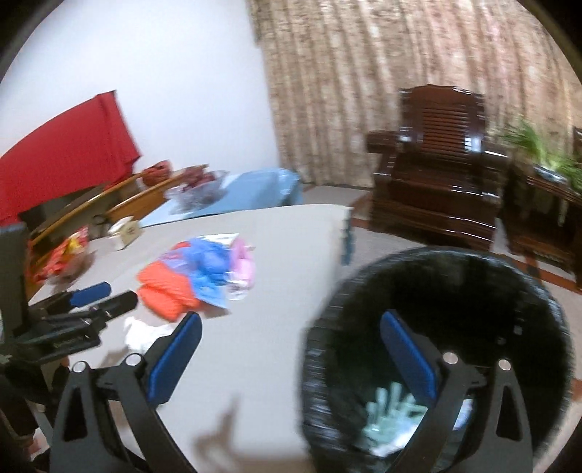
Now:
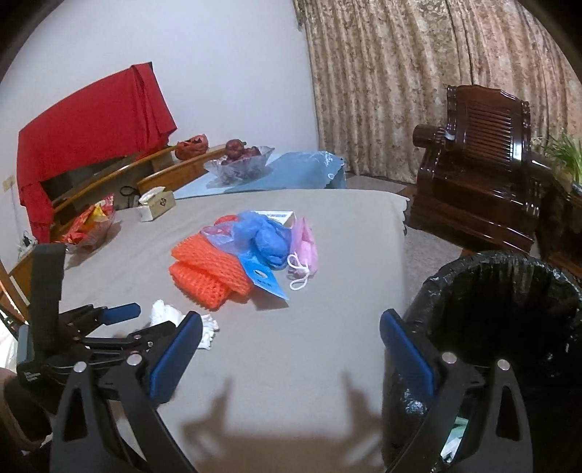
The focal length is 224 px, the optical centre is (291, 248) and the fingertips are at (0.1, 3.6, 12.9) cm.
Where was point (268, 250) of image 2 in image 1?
[211, 270]
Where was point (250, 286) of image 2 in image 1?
[198, 300]
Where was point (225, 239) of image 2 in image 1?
[179, 263]
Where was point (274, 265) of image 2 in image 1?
[217, 281]
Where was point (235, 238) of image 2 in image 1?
[186, 262]
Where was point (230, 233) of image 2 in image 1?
[182, 257]
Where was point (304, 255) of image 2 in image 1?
[242, 271]
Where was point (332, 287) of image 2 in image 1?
[265, 296]
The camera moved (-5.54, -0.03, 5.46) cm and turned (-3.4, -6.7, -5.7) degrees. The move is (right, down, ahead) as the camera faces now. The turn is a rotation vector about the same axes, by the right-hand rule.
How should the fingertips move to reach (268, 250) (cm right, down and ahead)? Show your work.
Match in image 1: (211, 270)
Lens distortion: too large to triangulate
Depth by eye ≈ 29.5 cm
Right of the camera = (x - centre x) * depth / focal length = (268 - 291) * 29.5 / 224 = -3.0 cm
Down from the camera = (y - centre y) * depth / focal length = (250 - 248) * 29.5 / 224 = 0.3 cm
Offset = (right, down, depth) - fingertips = (-3.0, 0.3, 29.5) - (0.1, 3.6, 12.9) = (-3.1, -3.3, 16.6) cm
Would closing now pinch that exact spot? no
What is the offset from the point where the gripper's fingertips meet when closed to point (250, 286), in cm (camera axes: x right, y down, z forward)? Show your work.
Match in image 1: (198, 300)
Lens distortion: too large to triangulate
Depth by eye ≈ 26.0 cm
Right of the camera ≈ -4.9 cm
Down from the camera ≈ 4.6 cm
Offset = (right, down, depth) - fingertips = (-4.9, 4.6, 26.0) - (0.1, 3.6, 12.9) = (-5.0, 1.0, 13.1) cm
Would closing now pinch that exact spot? no
